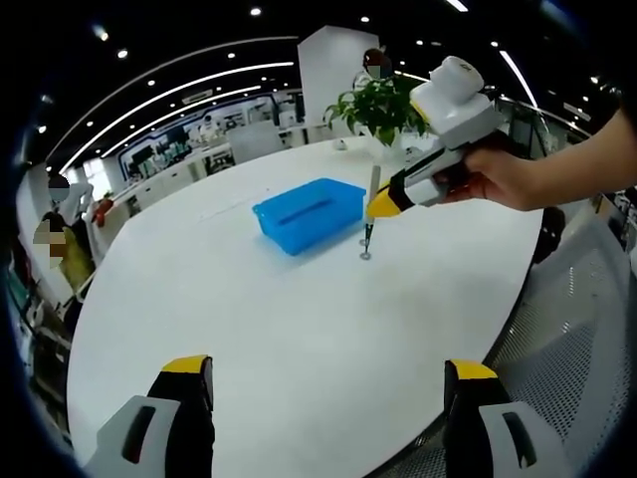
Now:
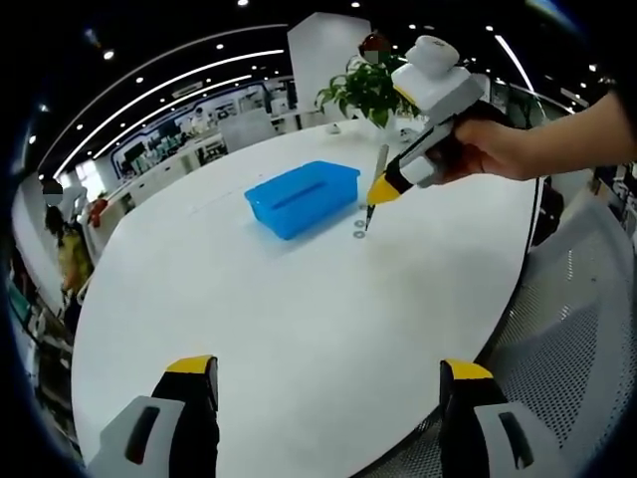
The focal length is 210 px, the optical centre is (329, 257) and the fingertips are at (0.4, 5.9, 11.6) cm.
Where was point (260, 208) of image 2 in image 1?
[267, 223]
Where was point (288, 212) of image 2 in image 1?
[294, 228]
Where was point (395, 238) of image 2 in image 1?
[400, 259]
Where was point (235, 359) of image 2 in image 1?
[235, 365]
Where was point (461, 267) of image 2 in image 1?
[464, 289]
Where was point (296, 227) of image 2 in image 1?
[302, 243]
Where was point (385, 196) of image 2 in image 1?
[385, 211]
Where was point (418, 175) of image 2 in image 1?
[422, 197]
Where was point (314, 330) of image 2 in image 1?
[316, 344]
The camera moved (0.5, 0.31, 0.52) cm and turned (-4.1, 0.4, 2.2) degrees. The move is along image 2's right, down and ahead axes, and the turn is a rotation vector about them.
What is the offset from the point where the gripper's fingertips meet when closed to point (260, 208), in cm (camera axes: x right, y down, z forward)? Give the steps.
Same point in image 1: (267, 223)
Lens distortion: small
Corrected for the turn = (267, 223) rotated by (4.1, -0.4, -2.2) degrees = (263, 210)
Shift in x = 263 - 260 = 3 px, too small to triangulate
Estimated depth ≈ 29.2 cm
Right of the camera ≈ -10.3 cm
Down from the camera ≈ -7.3 cm
From the fingertips = (right, down, depth) - fingertips = (-10.3, -7.3, 29.2) - (0.4, 5.9, 11.6) = (-10.7, -13.2, 17.6) cm
Between the fingers? no
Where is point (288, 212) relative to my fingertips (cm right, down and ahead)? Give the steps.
Same point in image 1: (294, 228)
Lens distortion: small
Corrected for the turn = (294, 228) rotated by (4.1, -0.4, -2.2) degrees = (291, 214)
Shift in x = 291 - 288 = 3 px, too small to triangulate
Estimated depth ≈ 27.1 cm
Right of the camera ≈ -5.5 cm
Down from the camera ≈ -6.0 cm
From the fingertips = (right, down, depth) - fingertips = (-5.5, -6.0, 27.1) - (0.4, 5.9, 11.6) = (-5.9, -11.9, 15.5) cm
Between the fingers? no
